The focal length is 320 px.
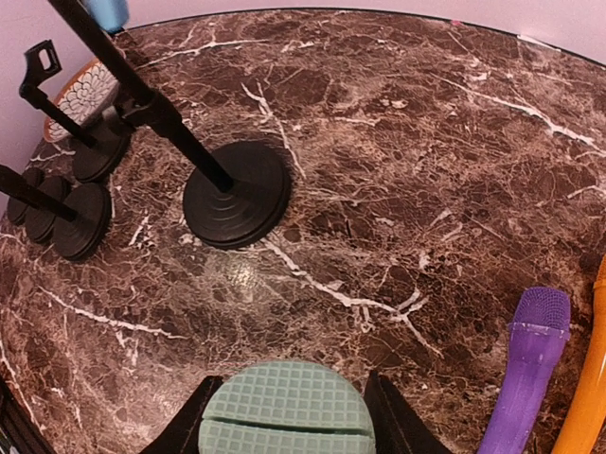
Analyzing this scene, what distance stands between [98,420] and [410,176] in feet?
1.34

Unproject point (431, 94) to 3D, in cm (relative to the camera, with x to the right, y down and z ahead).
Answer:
(14.3, -14.0, 30.0)

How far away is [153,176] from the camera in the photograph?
0.36 m

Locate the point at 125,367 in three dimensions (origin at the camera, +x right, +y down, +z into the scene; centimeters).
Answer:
(-17.3, 14.4, 28.2)

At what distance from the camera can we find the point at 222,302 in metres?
0.28

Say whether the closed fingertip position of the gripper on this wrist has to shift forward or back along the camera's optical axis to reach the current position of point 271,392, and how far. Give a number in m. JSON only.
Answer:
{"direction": "back", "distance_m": 0.026}

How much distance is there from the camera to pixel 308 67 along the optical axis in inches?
14.08

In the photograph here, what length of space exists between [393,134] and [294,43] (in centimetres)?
20.2

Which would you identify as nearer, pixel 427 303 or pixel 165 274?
pixel 427 303

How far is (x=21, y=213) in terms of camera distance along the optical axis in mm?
416

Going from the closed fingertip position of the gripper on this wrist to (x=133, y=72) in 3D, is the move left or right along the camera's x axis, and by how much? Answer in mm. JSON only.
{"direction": "left", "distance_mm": 96}

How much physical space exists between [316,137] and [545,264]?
0.806 ft

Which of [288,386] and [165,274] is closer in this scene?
[288,386]

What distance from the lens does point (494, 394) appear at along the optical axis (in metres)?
0.19

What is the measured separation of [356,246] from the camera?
26.7 cm

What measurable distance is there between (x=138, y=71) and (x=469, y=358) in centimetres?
60.4

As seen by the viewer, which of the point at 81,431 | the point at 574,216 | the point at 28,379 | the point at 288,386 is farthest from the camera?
the point at 28,379

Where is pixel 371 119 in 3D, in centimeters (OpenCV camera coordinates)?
(7.7, -10.8, 30.7)

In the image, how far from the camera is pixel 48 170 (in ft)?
1.49

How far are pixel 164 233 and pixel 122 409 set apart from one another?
194 millimetres

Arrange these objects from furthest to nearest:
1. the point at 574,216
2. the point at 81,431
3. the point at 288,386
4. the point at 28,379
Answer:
the point at 28,379 > the point at 81,431 > the point at 574,216 > the point at 288,386

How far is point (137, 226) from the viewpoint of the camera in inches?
13.40

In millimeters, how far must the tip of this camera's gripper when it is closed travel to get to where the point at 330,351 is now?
157

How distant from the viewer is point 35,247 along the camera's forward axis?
0.39 meters

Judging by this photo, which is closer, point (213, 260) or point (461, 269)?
point (461, 269)

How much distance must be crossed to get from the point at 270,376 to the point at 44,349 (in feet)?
1.41

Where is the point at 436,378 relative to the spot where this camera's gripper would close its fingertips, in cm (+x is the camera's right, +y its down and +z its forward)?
(10.7, 6.2, 11.8)
